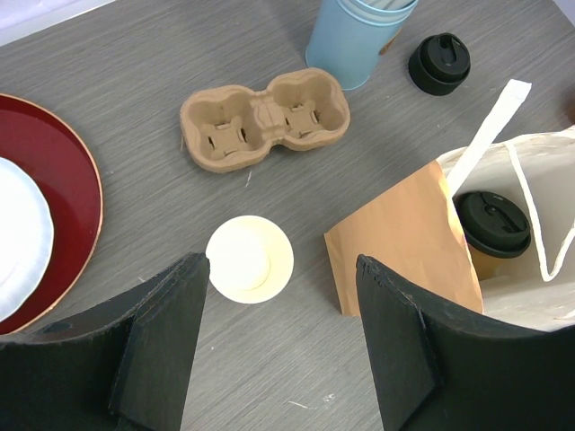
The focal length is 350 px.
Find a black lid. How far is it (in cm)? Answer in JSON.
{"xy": [440, 63], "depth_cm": 52.3}
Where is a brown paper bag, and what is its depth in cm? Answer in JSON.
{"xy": [408, 228], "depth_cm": 26.7}
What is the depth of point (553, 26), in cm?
63.7
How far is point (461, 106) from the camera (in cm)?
56.5
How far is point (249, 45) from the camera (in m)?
0.53
